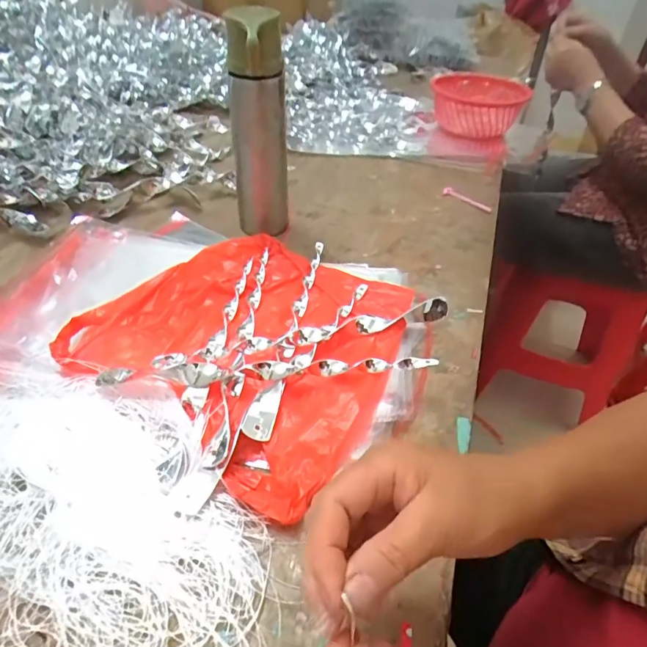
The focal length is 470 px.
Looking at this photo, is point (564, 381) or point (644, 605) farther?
point (564, 381)

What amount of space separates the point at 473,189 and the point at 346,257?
11.92 inches

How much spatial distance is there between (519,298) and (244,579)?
3.252 ft

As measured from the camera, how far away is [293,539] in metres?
0.327

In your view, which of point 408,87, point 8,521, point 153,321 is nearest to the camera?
point 8,521

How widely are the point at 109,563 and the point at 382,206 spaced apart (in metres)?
0.581

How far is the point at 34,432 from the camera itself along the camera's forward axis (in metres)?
0.375

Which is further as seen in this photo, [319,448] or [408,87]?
[408,87]

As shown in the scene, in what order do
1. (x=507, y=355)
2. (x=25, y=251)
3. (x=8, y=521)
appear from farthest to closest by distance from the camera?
(x=507, y=355) > (x=25, y=251) > (x=8, y=521)

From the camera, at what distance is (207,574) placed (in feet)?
0.998

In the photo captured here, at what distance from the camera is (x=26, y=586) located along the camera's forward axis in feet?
0.980

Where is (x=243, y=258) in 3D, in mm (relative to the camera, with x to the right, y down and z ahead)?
(-97, -79, 568)

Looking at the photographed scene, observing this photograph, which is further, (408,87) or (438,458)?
(408,87)

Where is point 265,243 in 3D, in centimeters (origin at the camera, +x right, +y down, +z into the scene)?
(-7.1, -9.8, 57.6)

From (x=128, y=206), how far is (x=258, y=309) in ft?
1.080

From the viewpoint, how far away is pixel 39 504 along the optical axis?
334mm

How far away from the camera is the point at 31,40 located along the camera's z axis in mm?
685

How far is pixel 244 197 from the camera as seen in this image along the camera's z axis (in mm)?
606

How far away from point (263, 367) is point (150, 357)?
0.112 m

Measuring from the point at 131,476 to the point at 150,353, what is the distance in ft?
0.409

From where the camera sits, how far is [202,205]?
700mm

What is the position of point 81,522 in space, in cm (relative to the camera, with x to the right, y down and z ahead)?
(-17.0, 14.0, 32.6)

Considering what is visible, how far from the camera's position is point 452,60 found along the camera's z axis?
166.6cm
